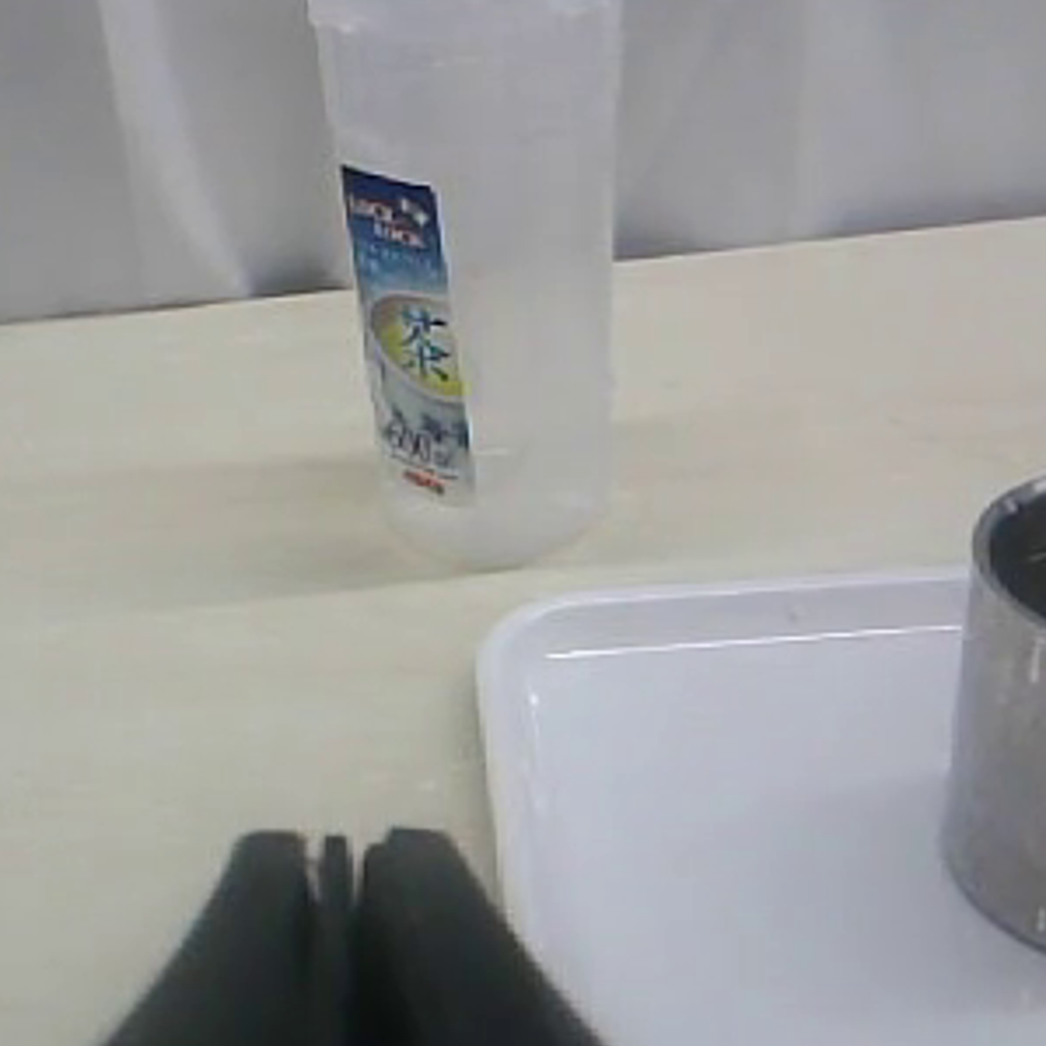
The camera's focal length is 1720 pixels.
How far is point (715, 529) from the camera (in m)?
0.51
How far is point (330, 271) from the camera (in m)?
0.69
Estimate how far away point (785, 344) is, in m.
0.61
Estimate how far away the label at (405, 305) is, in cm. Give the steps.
Physical size ≈ 9.3 cm
Endpoints: (384, 177), (436, 495)
Apparent size = √((436 - 384)² + (495 - 177)²) = 322 px
Depth = focal length × physical size / apparent size = 1720 × 9.3 / 322 = 49.7 cm
